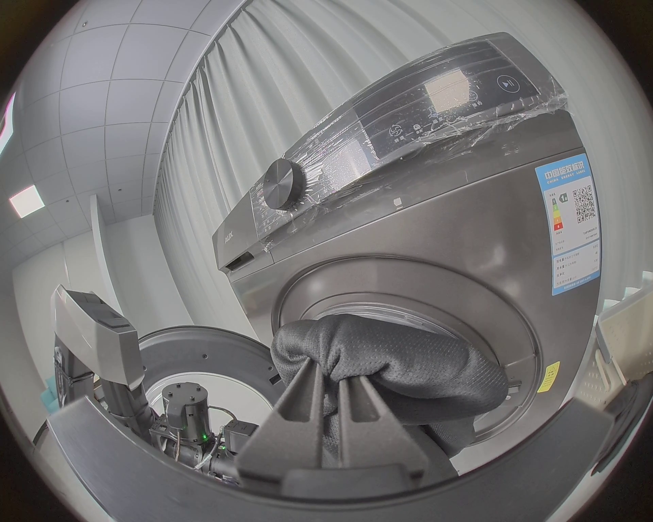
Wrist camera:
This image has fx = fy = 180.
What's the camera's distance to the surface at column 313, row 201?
0.178 metres
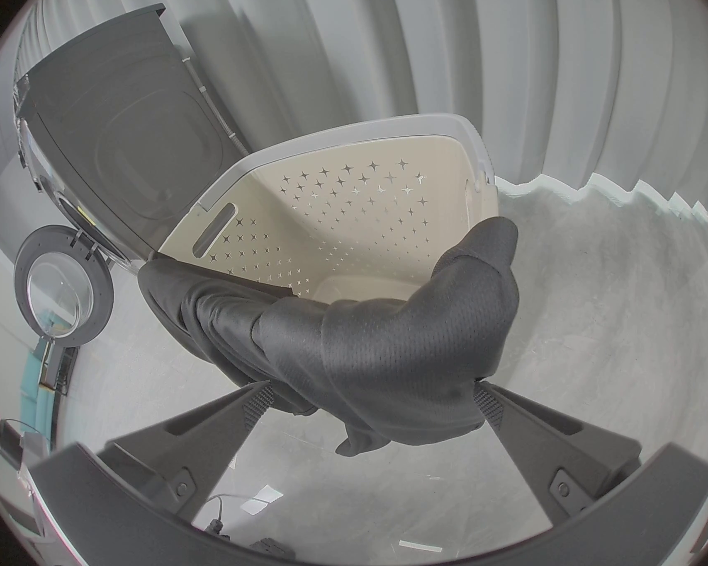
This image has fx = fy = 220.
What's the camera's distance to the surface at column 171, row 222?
0.382 metres
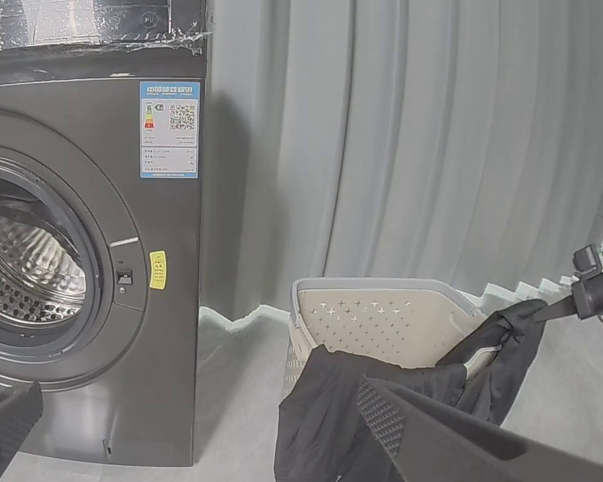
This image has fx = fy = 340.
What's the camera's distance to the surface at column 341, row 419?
0.490 metres
